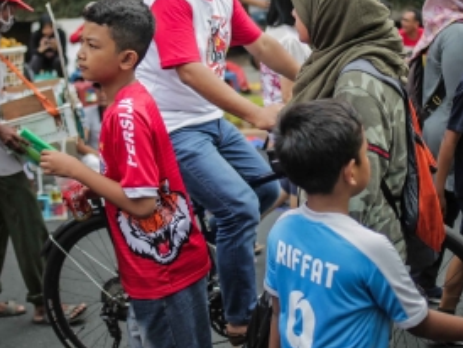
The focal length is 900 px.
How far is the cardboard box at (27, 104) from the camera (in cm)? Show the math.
Endpoints: (0, 113), (54, 97)
Physical size ~ 32.9 cm
Apparent size = sqrt((54 - 0)**2 + (113 - 97)**2) = 56 px
Depth = focal length * physical size / apparent size = 900 * 32.9 / 56 = 528.8 cm
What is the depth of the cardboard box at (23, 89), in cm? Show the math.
Endpoints: (2, 89), (62, 81)
Physical size ~ 37.9 cm
Apparent size = sqrt((62 - 2)**2 + (89 - 81)**2) = 61 px
Depth = focal length * physical size / apparent size = 900 * 37.9 / 61 = 559.2 cm
